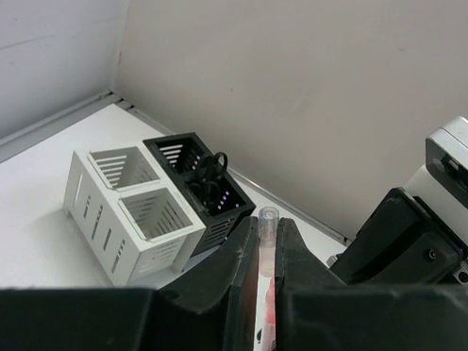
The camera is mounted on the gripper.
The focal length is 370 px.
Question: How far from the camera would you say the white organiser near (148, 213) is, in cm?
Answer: approx. 56.8 cm

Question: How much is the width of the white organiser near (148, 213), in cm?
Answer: approx. 14.7 cm

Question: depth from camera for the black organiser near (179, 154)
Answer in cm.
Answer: approx. 66.7 cm

